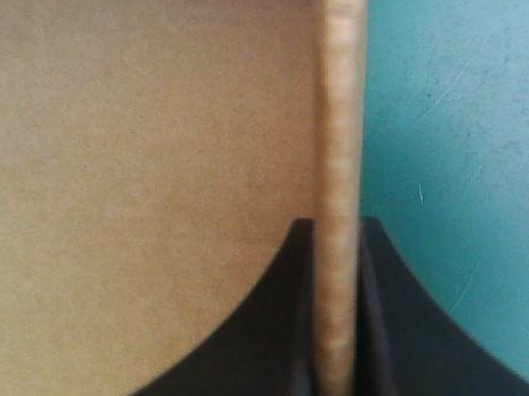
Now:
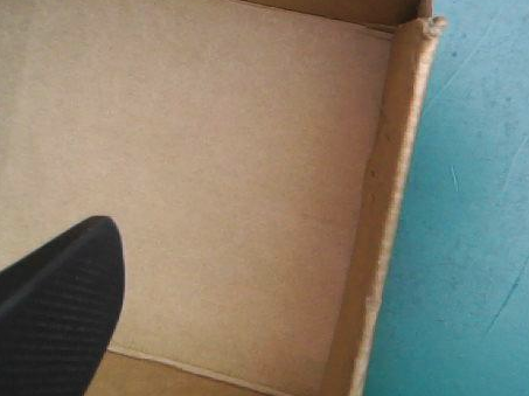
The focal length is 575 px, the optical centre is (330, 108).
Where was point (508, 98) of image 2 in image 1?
[469, 133]
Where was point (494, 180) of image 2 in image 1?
[453, 199]
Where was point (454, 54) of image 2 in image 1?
[429, 95]
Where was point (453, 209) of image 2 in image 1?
[417, 220]
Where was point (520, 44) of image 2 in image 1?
[481, 92]
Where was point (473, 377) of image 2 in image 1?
hidden
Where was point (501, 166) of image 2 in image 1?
[459, 188]
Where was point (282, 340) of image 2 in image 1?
hidden
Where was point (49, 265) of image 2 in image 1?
on the gripper
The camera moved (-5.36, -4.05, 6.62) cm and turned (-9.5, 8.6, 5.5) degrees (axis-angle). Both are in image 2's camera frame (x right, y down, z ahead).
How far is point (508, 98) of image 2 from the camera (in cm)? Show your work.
Match in image 1: (469, 133)
Lens distortion: small
With the camera's turn undone = (469, 133) rotated by (9.5, -8.6, -5.5) degrees = (378, 29)
Shift in x = 378 - 508 = -130 px
Pixels from centre = 378 - 330 = 48 px
Depth = (focal length × move right - pixels from centre × move ahead) / shift = (575 × (-5.36) - 48 × 6.62) / (-130) = (-3082 - 317.76) / (-130) = -3399.76 / (-130) = 26.2 cm
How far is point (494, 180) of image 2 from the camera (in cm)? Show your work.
Match in image 1: (453, 199)
Lens distortion: small
With the camera's turn undone = (453, 199) rotated by (9.5, -8.6, -5.5) degrees = (367, 94)
Shift in x = 367 - 494 = -127 px
Pixels from centre = 367 - 330 = 37 px
Depth = (focal length × move right - pixels from centre × move ahead) / shift = (575 × (-5.36) - 37 × 6.62) / (-127) = (-3082 - 244.94) / (-127) = -3326.94 / (-127) = 26.2 cm
